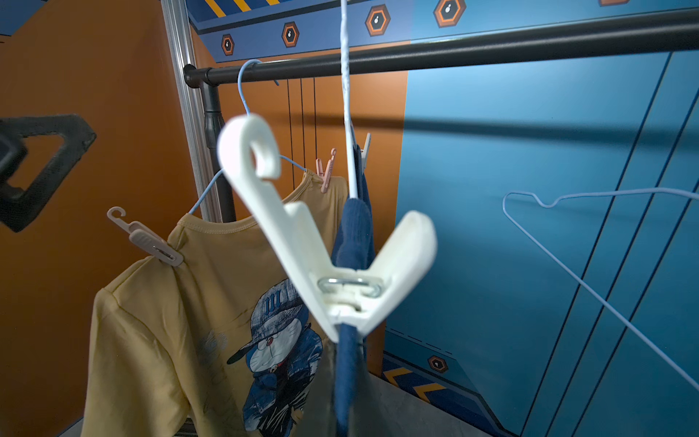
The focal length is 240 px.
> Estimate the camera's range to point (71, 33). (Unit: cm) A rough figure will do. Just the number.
49
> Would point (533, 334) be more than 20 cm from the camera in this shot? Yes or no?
yes
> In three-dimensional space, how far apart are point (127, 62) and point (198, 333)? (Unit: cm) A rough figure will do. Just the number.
63
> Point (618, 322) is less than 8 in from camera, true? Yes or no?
no
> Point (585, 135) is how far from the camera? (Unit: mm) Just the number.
357
